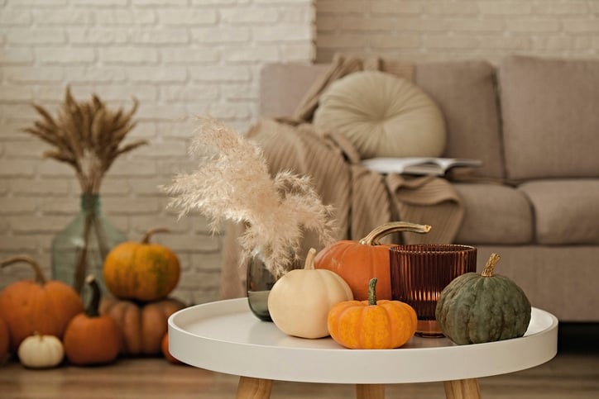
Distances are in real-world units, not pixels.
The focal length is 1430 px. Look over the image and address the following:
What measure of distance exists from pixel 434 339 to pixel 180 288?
4.09 metres

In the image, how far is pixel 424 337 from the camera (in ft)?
6.47

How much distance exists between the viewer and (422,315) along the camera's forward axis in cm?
199

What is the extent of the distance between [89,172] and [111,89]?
0.97m

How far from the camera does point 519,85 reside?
18.3 ft

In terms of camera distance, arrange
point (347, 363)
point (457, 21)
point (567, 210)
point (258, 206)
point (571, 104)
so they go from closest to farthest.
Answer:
1. point (347, 363)
2. point (258, 206)
3. point (567, 210)
4. point (571, 104)
5. point (457, 21)

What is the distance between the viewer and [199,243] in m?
5.98

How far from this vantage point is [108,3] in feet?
19.7

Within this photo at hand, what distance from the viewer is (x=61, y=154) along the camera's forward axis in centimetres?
502

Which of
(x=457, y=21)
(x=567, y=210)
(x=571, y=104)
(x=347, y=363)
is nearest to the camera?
(x=347, y=363)

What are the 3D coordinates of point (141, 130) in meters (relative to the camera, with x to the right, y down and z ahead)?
(-0.67, -0.29, 6.02)

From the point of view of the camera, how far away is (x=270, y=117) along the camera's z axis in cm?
492

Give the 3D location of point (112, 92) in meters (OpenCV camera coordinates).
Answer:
(-0.79, -0.45, 6.01)

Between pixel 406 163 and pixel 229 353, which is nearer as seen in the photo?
pixel 229 353

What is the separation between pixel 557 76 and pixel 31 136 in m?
2.19

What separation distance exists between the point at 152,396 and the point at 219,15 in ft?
8.27

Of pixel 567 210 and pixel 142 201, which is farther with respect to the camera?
pixel 142 201

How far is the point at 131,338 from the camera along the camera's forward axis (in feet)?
15.3

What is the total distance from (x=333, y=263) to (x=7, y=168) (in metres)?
4.09

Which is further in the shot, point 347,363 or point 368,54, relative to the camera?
point 368,54

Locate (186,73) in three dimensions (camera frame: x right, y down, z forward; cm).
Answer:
(-47, -53, 599)

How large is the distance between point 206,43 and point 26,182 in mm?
960

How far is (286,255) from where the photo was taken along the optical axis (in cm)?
213
